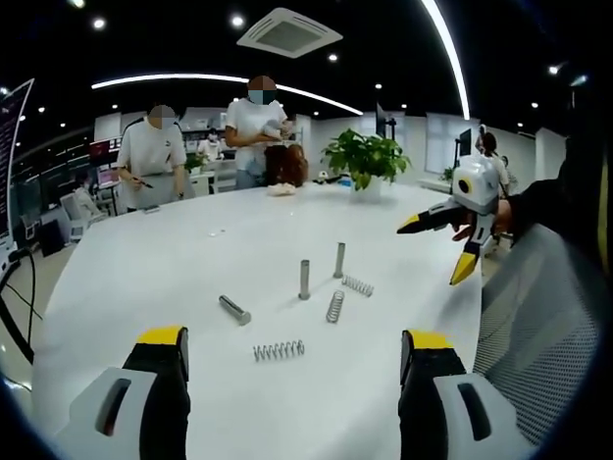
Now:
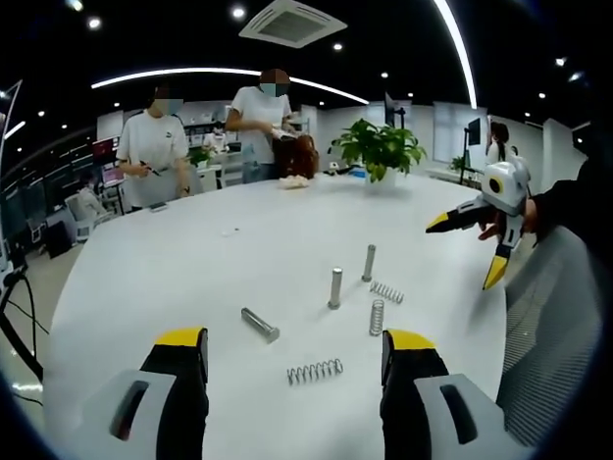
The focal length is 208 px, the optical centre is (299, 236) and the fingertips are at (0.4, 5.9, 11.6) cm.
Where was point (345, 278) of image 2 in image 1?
[316, 272]
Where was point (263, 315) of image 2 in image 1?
[238, 302]
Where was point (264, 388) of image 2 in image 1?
[234, 364]
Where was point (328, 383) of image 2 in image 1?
[290, 361]
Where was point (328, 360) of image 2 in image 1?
[291, 341]
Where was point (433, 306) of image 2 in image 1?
[403, 300]
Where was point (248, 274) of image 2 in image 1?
[229, 269]
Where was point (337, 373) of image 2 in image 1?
[300, 353]
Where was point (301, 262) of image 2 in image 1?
[279, 259]
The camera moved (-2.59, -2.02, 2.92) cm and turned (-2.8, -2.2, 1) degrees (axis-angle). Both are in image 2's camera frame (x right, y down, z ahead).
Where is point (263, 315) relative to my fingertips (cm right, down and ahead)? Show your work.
Same point in image 1: (238, 302)
Lens distortion: small
With the camera's turn undone = (238, 302) rotated by (2.8, 2.2, -1) degrees = (248, 291)
Parallax in y = 291 - 315 = -24 px
Pixels from centre = 291 - 236 = 55 px
Depth = (focal length × move down - pixels from centre × move ahead) / parallax = (208 × (-2.02) - 55 × 2.92) / (-24) = (-420.16 - 160.6) / (-24) = -580.76 / (-24) = 24.2 cm
Right of the camera ≈ -4.4 cm
Down from the camera ≈ 9.9 cm
Offset = (right, down, depth) - fingertips = (-4.4, 9.9, 24.2) - (0.4, 5.9, 11.6) = (-4.8, 4.0, 12.6) cm
Would closing now pinch that exact spot? no
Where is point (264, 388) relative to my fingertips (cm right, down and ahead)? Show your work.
Same point in image 1: (234, 364)
Lens distortion: too large to triangulate
Depth ≈ 15.3 cm
Right of the camera ≈ -3.3 cm
Down from the camera ≈ 14.2 cm
Offset = (right, down, depth) - fingertips = (-3.3, 14.2, 15.3) - (0.4, 5.9, 11.6) = (-3.7, 8.3, 3.7) cm
Would closing now pinch that exact spot? no
